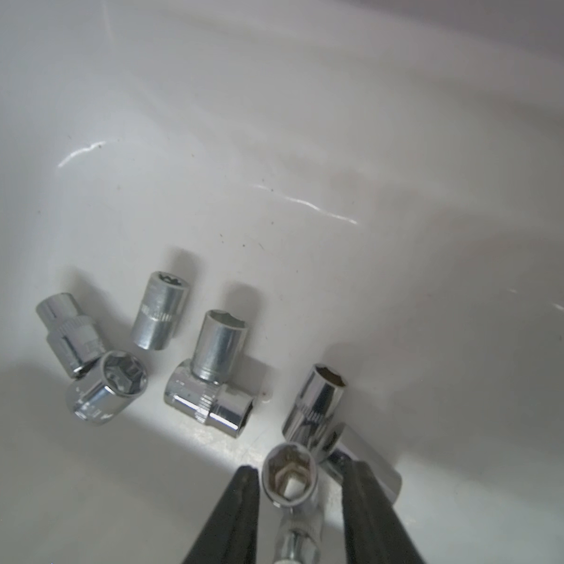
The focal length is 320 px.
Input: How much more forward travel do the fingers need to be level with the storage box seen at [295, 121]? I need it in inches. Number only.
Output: 2.1
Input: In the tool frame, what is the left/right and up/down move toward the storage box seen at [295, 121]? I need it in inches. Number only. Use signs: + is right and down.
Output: (0.1, -3.5)
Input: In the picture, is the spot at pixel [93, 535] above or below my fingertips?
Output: Below.
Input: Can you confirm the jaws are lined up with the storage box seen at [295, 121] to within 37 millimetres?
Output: No.
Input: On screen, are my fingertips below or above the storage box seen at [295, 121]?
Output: Below.
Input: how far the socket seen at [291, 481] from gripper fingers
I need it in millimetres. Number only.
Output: 2
